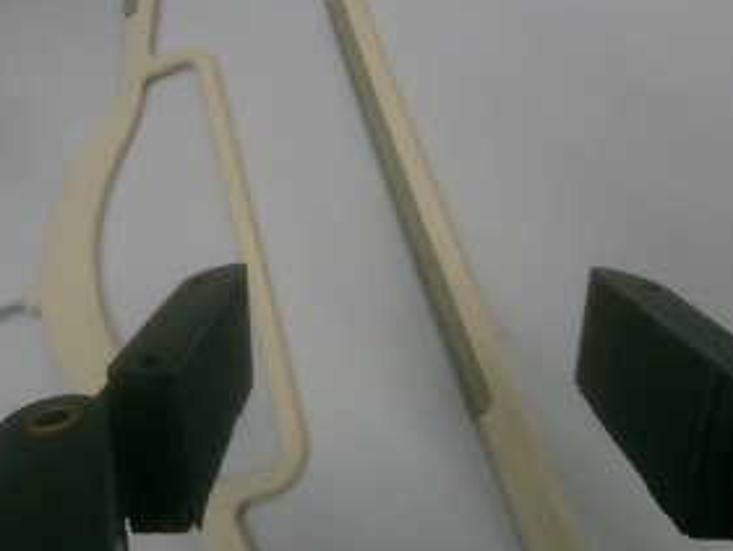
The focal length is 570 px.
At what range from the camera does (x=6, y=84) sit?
0.706 ft

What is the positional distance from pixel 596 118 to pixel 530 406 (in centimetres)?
8.8

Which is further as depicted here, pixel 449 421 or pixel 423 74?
pixel 423 74

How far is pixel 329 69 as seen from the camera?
192 mm

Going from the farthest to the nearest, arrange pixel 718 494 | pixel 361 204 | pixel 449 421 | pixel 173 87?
pixel 173 87 → pixel 361 204 → pixel 449 421 → pixel 718 494

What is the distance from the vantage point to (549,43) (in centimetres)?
18.0

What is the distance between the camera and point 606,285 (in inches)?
3.62

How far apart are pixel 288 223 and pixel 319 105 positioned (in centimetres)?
4.3

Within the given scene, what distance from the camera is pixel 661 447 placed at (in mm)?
78

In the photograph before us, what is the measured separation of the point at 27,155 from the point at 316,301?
0.125 metres

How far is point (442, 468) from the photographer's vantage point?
144mm

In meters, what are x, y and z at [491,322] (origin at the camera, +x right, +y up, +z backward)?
(0.034, -0.013, -0.154)

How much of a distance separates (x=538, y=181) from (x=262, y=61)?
0.104m

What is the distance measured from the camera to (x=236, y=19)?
0.678 ft

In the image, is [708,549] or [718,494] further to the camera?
[708,549]

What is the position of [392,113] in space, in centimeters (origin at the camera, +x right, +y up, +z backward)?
(0.8, 5.2, -18.0)

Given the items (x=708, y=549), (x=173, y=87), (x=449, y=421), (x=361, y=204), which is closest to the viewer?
(x=708, y=549)

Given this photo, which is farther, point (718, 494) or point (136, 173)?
point (136, 173)

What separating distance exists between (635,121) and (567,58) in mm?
30

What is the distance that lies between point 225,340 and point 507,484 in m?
0.087

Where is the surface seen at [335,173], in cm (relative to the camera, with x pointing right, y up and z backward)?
(-1.0, 3.2, -17.8)

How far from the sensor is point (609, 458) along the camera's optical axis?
0.452ft

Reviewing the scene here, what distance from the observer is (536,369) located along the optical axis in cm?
14.7
